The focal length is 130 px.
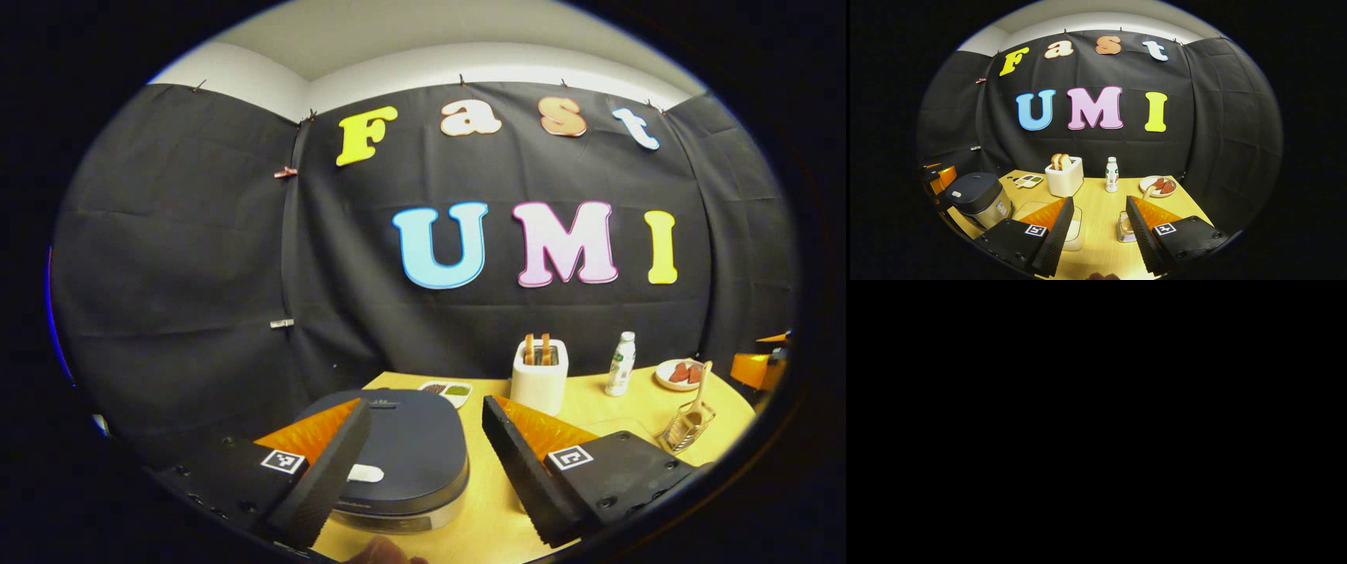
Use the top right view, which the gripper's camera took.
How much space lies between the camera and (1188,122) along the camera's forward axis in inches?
30.60

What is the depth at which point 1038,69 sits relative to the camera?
0.714 m

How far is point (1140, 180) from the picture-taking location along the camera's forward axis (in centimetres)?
69.9

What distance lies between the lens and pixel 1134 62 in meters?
0.715

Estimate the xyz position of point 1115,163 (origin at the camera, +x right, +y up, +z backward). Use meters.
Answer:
(0.075, -0.111, -0.578)

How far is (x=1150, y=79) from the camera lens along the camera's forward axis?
0.736 meters

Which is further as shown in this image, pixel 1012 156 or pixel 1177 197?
pixel 1012 156

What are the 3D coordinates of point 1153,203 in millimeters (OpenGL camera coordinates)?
(241, -306, -461)

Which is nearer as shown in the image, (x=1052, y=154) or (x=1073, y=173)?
(x=1073, y=173)

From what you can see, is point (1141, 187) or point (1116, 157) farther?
point (1116, 157)

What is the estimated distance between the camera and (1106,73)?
28.89 inches

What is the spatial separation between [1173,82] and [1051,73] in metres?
0.911

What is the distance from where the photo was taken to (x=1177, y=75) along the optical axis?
717mm

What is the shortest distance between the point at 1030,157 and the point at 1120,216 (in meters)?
0.792

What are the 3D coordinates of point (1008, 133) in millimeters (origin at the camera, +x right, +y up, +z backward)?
(-672, 76, -753)

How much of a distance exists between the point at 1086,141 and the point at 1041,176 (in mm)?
400

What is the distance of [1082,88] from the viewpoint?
2.469 ft

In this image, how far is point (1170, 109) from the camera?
0.766 m

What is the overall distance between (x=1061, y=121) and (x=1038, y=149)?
11.35 inches

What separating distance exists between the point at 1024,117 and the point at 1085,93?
1.553 ft

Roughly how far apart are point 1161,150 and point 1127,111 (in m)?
0.389
